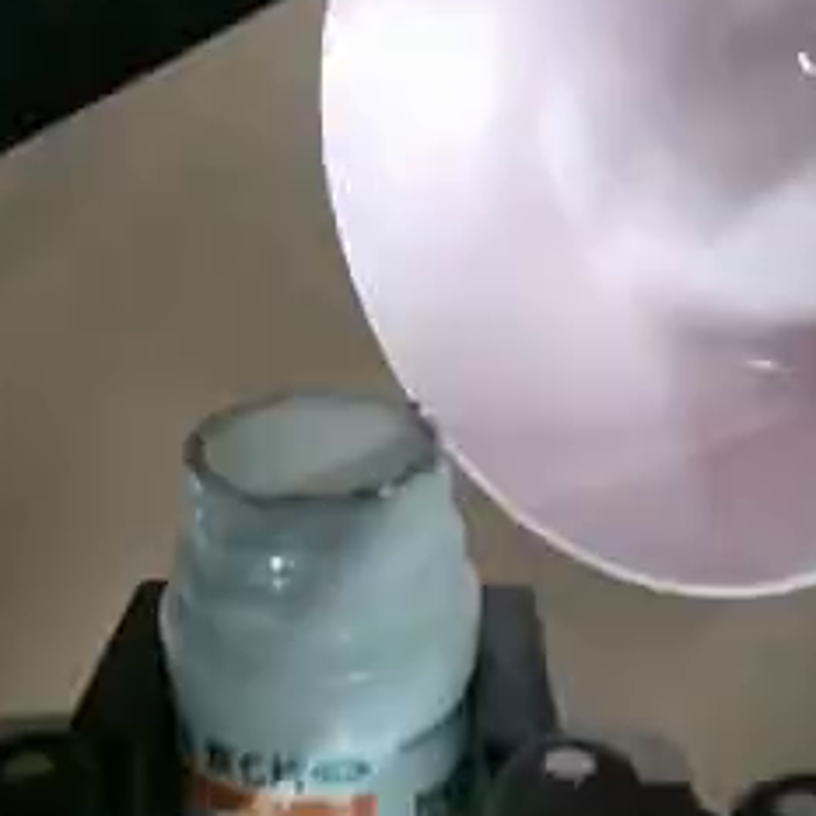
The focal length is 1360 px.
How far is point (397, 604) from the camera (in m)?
0.12
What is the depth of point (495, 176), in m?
0.23
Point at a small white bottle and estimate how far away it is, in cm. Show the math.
Pixel: (320, 702)
Edge pixels: (173, 700), (467, 700)
Span in the image = 467 − 173 = 294 px
Real span ≈ 2.7 cm
Depth = focal length × real span ÷ span in the image = 1360 × 2.7 ÷ 294 = 12.5 cm
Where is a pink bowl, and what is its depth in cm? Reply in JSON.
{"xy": [702, 176], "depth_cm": 22.6}
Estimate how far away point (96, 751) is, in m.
0.11
